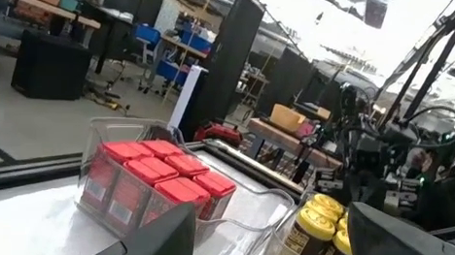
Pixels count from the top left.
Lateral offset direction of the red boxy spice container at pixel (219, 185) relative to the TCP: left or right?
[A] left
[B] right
[A] left
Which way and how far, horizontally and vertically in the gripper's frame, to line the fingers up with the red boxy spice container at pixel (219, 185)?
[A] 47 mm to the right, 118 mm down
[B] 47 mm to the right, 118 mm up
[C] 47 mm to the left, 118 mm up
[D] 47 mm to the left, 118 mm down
[D] 47 mm to the left, 118 mm down
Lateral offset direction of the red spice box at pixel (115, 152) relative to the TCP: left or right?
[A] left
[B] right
[A] left
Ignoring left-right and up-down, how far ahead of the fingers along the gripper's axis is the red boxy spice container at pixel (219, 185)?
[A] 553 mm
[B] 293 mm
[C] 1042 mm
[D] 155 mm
[B] 293 mm
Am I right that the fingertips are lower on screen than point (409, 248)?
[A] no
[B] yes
[A] no
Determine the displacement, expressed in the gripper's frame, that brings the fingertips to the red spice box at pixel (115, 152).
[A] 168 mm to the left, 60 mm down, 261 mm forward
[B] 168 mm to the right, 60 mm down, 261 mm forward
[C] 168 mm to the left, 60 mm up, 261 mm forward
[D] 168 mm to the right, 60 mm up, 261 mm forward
[A] 168 mm to the left, 60 mm down, 261 mm forward
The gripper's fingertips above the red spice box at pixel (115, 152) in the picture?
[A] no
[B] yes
[A] no
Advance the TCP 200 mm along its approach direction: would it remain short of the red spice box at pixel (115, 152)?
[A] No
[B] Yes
[B] Yes
